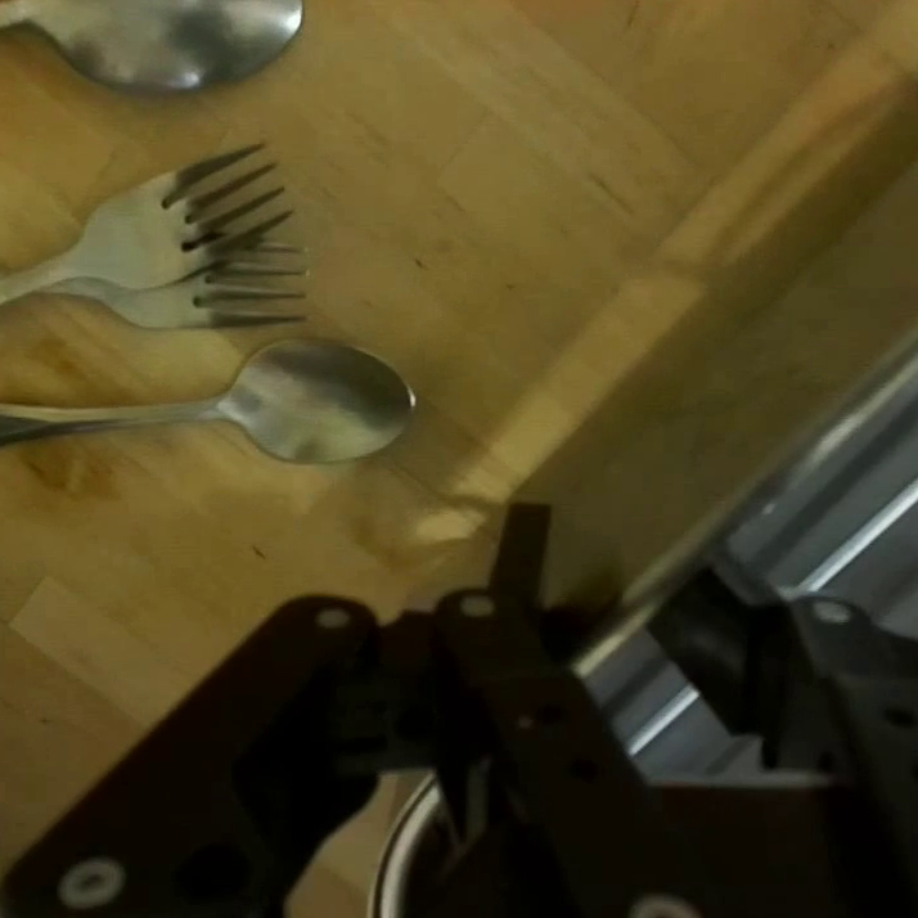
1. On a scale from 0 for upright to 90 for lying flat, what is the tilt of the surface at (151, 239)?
Approx. 87 deg
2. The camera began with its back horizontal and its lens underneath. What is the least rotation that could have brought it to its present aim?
Approx. 14 deg
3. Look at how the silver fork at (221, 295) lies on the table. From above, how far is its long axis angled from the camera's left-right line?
Approx. 1 deg
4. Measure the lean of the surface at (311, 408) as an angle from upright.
Approx. 78 deg
